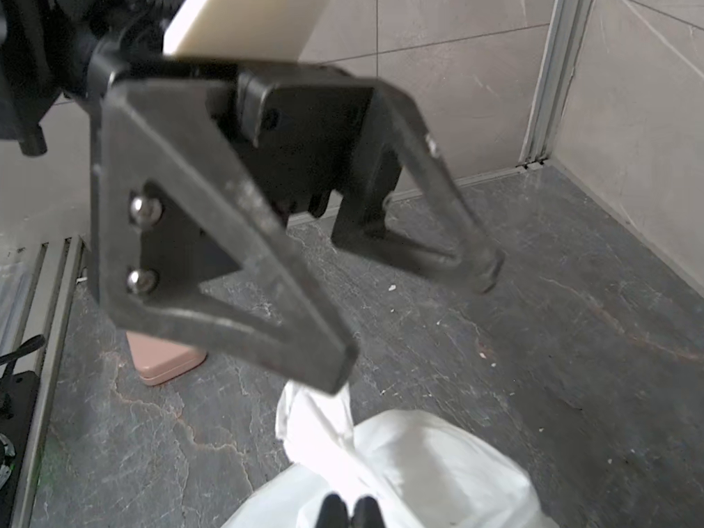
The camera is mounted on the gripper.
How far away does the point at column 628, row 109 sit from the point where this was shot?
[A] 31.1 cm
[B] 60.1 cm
B
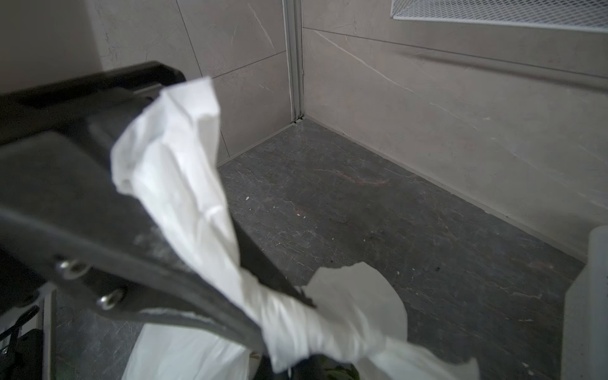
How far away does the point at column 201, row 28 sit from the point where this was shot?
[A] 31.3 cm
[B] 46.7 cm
B
